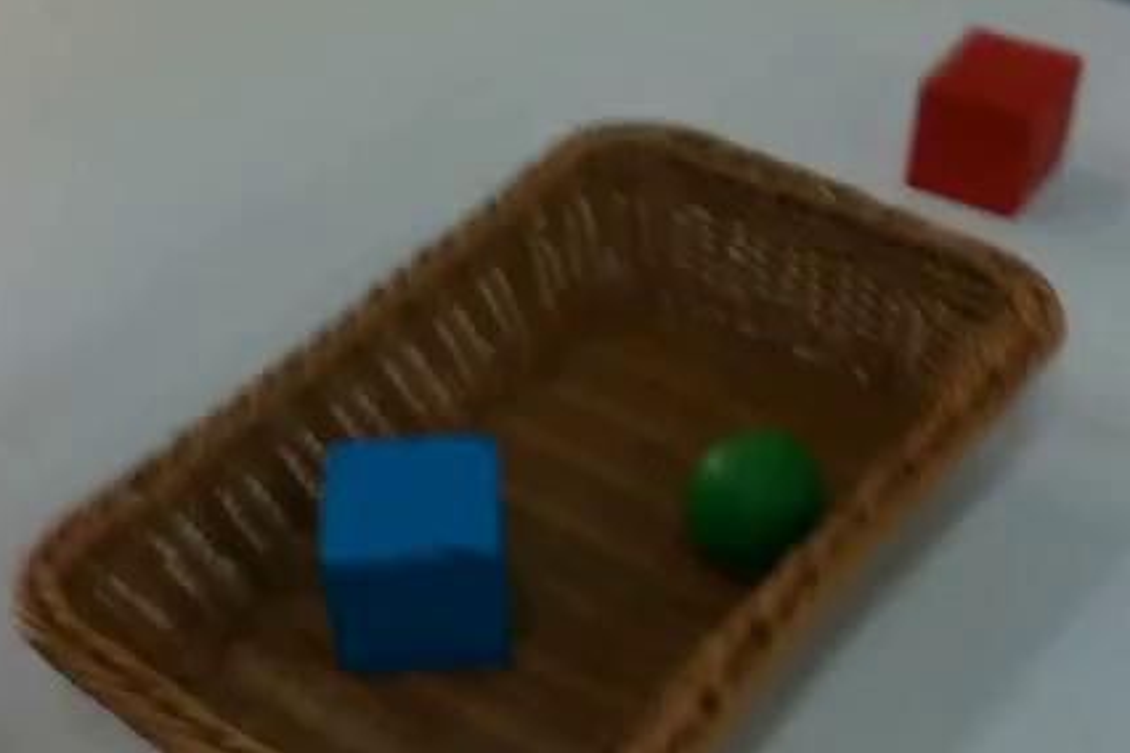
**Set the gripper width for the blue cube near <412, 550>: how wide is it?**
around 5.1 cm

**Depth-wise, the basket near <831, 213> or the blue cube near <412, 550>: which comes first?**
the blue cube

